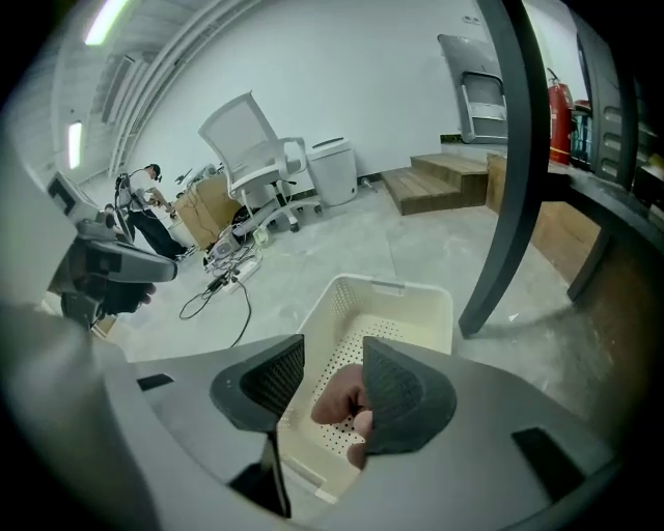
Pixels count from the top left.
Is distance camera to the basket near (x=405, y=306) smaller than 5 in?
No
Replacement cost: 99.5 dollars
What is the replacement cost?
The replacement cost is 99.5 dollars.
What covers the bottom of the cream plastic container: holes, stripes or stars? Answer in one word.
Holes
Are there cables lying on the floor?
Yes, there are.
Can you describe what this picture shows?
A gripper's two dark jaws reach over a pale plastic bin in a white-walled room with a wheeled chair, wooden steps, loose cables and a person in the background.
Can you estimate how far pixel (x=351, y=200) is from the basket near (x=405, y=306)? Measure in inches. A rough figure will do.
44 in
